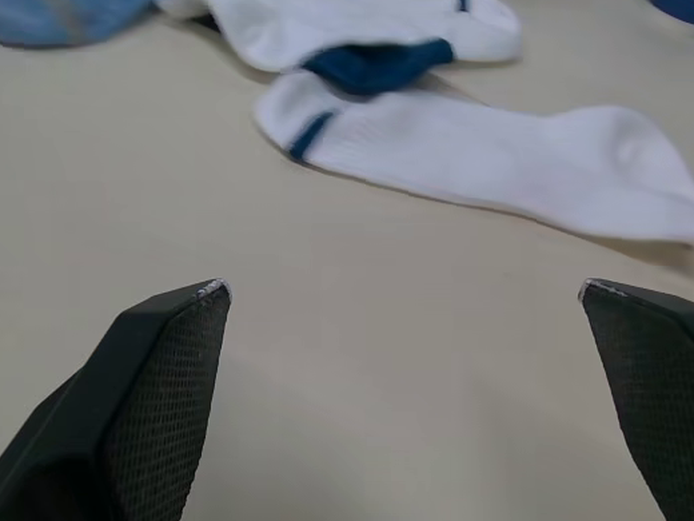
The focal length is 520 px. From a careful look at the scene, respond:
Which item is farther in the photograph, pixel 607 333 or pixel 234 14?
pixel 234 14

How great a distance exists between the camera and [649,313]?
79 millimetres

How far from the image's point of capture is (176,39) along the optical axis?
0.25m

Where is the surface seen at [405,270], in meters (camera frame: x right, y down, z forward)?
(0.020, 0.003, 0.180)

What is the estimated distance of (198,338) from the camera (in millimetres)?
87

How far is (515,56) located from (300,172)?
199mm

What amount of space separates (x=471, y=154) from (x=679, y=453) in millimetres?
175

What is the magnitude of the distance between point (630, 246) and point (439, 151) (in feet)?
0.30

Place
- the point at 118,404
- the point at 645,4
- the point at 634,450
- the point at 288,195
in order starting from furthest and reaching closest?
1. the point at 645,4
2. the point at 288,195
3. the point at 634,450
4. the point at 118,404

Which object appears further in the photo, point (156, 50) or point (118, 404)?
point (156, 50)

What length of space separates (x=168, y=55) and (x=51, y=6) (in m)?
0.05

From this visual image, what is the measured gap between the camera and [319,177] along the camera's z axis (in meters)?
0.20

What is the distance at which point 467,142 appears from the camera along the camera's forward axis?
236 millimetres

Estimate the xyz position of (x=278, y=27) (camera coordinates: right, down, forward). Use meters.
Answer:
(-0.034, -0.115, 0.254)

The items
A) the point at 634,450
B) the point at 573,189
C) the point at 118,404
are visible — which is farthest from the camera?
the point at 573,189

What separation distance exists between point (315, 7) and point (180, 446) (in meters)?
0.26

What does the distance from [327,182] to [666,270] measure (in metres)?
0.14

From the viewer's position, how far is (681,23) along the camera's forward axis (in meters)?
0.45

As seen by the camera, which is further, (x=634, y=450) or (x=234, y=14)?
(x=234, y=14)

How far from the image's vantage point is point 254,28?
248 millimetres

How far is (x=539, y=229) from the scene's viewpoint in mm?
213

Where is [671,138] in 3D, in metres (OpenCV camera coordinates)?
(0.194, -0.073, 0.301)

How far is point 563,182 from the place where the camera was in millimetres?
232
